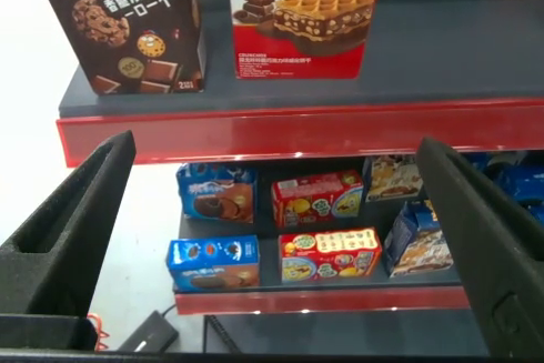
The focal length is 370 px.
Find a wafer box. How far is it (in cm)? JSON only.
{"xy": [302, 2], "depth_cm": 22.3}
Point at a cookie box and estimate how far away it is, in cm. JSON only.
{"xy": [213, 263], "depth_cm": 51.1}
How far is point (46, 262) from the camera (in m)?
0.08
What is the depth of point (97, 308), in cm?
98.7
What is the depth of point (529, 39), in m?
0.31
